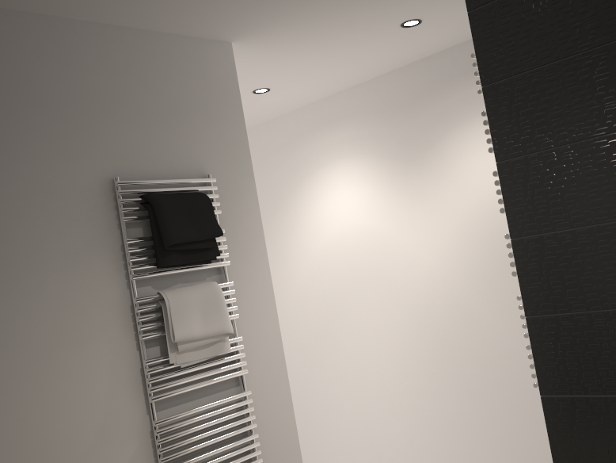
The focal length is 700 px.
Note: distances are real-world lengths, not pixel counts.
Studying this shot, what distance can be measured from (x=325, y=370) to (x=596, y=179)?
2.96m

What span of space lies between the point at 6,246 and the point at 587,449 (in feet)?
6.82

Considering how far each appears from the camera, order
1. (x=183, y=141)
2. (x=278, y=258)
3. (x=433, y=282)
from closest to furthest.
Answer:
(x=183, y=141) < (x=433, y=282) < (x=278, y=258)

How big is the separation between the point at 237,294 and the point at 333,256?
1.71 meters

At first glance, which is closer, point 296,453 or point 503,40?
point 503,40

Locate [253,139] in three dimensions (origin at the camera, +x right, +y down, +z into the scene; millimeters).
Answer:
(-397, -679, 5175)

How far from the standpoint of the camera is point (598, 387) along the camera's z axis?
7.53ft

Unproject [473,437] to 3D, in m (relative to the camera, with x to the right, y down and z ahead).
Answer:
(0.96, 1.19, 4.06)

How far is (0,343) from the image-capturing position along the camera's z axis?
235 centimetres

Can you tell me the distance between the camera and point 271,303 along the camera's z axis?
10.5ft

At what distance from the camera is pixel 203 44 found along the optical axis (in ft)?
10.4

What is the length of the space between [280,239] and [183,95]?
215 cm

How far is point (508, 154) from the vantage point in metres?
2.45

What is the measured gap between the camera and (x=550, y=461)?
3.73m

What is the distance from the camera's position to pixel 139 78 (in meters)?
2.90

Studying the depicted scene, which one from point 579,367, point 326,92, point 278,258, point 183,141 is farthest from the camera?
point 278,258

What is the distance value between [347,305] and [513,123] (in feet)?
7.98

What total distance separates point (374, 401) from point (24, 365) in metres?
2.65

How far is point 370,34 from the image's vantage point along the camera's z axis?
349cm

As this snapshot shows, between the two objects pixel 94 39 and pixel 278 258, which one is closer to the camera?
pixel 94 39

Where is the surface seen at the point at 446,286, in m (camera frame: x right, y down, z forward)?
(0.81, 0.32, 4.10)

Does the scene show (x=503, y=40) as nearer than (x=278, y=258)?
Yes

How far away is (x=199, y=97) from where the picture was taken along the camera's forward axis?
3.10 meters
